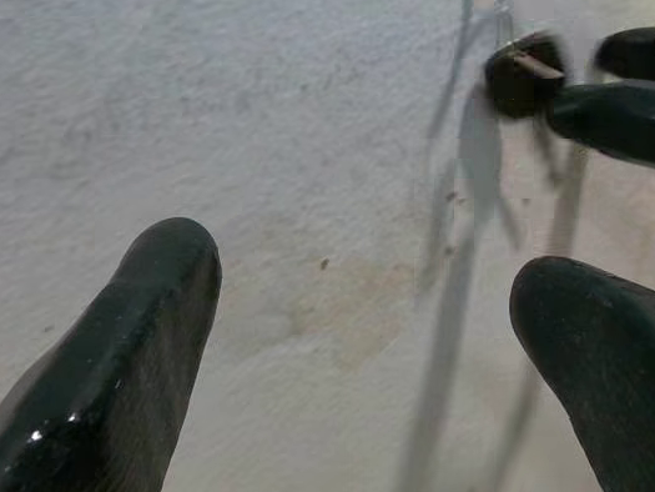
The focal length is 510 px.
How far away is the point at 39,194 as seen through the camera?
138 mm

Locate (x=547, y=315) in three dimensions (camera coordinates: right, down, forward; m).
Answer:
(0.041, 0.013, 0.094)

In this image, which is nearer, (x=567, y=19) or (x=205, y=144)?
(x=205, y=144)

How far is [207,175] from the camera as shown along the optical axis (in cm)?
15.9

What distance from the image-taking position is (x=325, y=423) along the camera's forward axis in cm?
23.1

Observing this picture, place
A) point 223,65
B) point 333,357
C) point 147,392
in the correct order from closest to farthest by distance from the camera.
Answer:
point 147,392, point 223,65, point 333,357

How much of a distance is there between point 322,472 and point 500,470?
0.487 feet

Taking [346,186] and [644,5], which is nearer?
[346,186]

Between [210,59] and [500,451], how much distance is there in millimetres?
290

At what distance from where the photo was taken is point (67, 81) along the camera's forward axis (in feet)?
0.429

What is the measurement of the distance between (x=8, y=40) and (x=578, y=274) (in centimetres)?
13.5

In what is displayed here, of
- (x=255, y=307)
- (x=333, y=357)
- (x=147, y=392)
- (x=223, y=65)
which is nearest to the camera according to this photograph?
(x=147, y=392)

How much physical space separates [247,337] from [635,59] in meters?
0.207

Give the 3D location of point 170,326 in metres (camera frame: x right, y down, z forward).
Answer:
(-0.023, 0.012, 0.075)

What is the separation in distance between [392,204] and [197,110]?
0.087 metres

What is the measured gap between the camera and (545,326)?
0.094 meters

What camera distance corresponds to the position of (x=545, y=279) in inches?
3.78

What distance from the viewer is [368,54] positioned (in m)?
0.173

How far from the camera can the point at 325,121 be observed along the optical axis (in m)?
0.174

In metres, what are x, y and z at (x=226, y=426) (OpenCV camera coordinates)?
(-0.040, 0.071, 0.202)

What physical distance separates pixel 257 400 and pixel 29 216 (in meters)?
0.110

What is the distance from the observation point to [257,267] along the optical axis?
18.2 centimetres

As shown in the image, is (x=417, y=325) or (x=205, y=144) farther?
(x=417, y=325)
